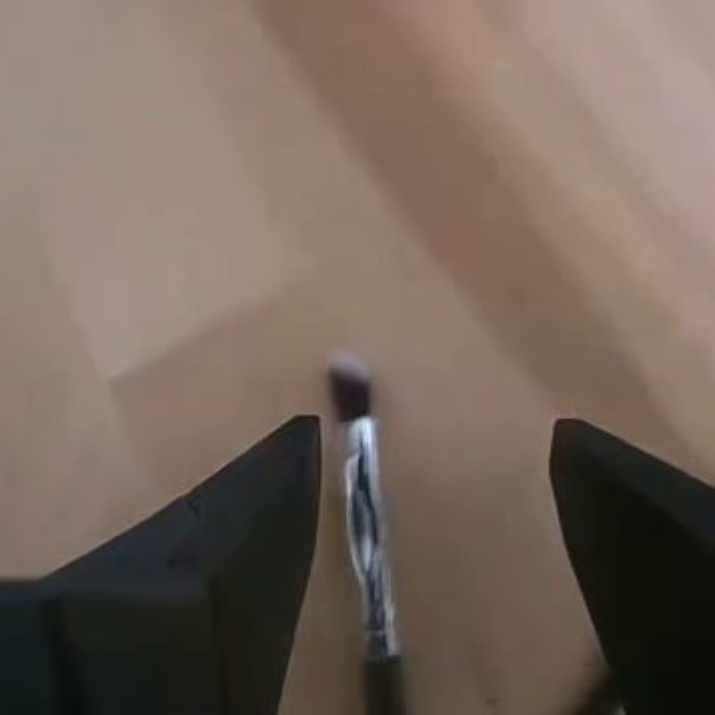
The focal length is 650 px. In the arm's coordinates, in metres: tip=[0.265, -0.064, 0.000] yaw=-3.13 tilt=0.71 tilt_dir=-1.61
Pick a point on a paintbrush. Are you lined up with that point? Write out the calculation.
Paintbrush: pixel (365, 513)
Spot straight below the gripper: (439, 480)
Error right in the image ~ -0.014 m
Error up in the image ~ -0.007 m
Image right, in the arm's axes = (cos(yaw), sin(yaw)) = (cos(-3.13), sin(-3.13)) = (-1.000, -0.012)
Image up, in the arm's axes = (-sin(yaw), cos(yaw)) = (0.012, -1.000)
Move = error right * image right + error up * image up = -0.014 * (-1.000, -0.012) + (-0.007) * (0.012, -1.000) = (0.014, 0.007) m
New position = tip + move = (0.265, -0.064) + (0.014, 0.007) = (0.279, -0.057) m
Distance to move = sqrt(0.014**2 + 0.007**2) = 0.016 m
Lined up (within 0.02 m)? 0.016 < 0.02, so yes
